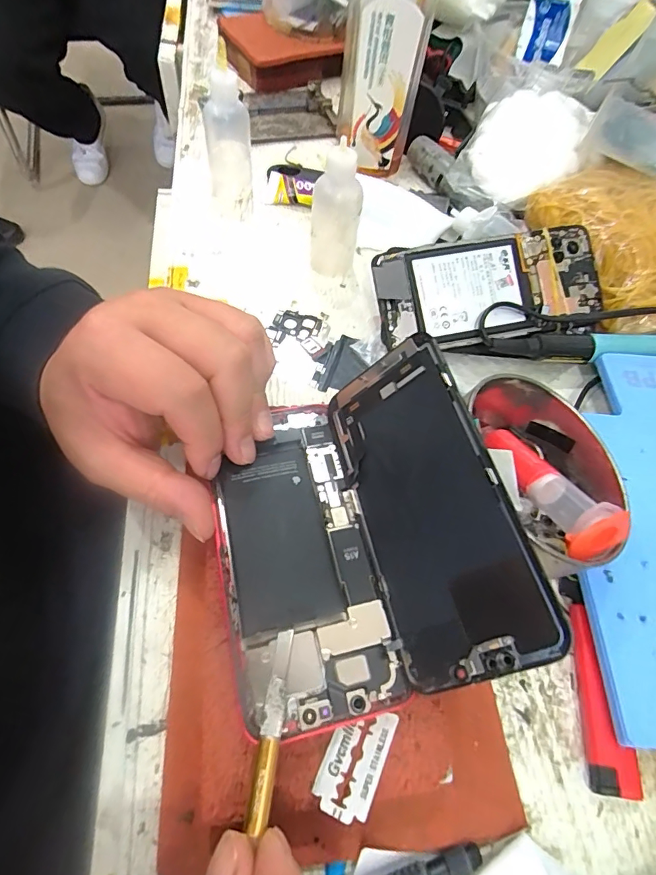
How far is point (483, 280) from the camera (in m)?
0.315
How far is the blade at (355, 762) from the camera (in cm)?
18.1
